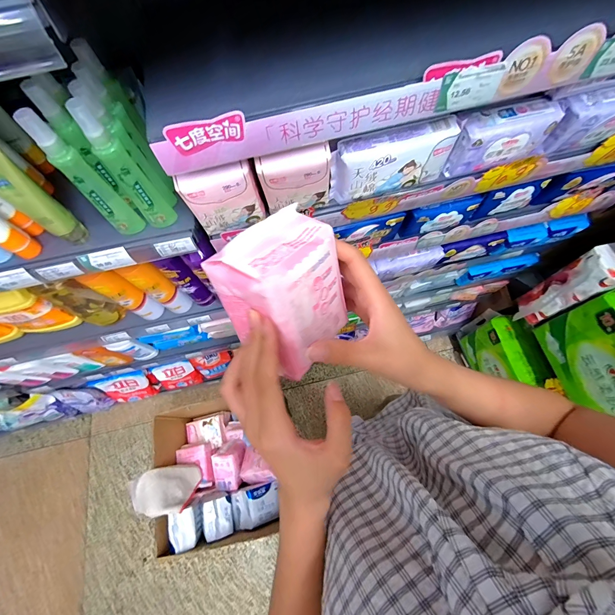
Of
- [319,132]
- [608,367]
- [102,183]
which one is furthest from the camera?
[608,367]

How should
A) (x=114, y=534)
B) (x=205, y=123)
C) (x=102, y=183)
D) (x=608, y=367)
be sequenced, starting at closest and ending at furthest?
(x=205, y=123) < (x=102, y=183) < (x=608, y=367) < (x=114, y=534)

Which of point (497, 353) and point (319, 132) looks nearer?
point (319, 132)

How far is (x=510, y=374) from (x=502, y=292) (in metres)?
0.37

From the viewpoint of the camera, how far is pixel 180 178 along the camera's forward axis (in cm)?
36.9

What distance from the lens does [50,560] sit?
123.6 centimetres

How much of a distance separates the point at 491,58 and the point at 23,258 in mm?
684

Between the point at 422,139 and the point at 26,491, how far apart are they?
79.21 inches

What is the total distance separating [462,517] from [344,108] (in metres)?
0.40

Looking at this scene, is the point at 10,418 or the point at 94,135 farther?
the point at 10,418

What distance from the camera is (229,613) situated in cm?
114.9

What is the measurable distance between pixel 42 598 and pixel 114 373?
3.193ft

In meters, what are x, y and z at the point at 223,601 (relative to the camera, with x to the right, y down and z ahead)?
(-0.333, 1.162, 1.167)

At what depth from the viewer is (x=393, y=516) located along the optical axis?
25.4cm

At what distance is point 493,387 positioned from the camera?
0.30 metres

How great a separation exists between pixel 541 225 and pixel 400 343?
0.81 metres

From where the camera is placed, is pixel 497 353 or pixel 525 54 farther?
pixel 497 353

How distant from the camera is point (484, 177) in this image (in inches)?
19.44

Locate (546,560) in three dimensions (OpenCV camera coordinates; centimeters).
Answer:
(13.5, 14.2, 16.6)

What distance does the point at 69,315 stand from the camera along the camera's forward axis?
0.73 m

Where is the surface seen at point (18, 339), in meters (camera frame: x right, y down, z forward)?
(-0.746, 0.082, 0.764)

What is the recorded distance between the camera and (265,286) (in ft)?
0.64

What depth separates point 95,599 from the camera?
3.896 feet
